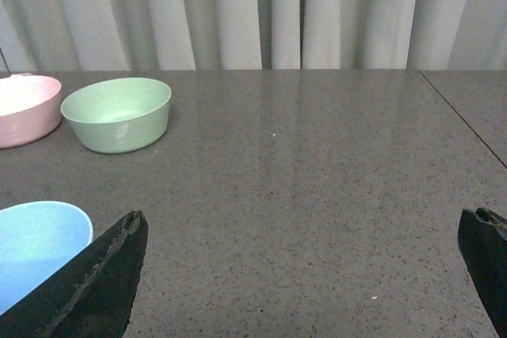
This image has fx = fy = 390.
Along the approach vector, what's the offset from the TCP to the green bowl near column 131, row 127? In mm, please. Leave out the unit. 265
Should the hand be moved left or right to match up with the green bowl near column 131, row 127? left
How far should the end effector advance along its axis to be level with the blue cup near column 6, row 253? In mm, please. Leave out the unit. 80
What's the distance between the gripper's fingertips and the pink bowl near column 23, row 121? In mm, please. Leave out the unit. 407
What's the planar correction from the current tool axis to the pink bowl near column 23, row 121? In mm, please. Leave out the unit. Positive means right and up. (-263, -127)
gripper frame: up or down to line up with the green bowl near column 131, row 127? down
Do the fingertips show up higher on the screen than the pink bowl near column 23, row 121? no
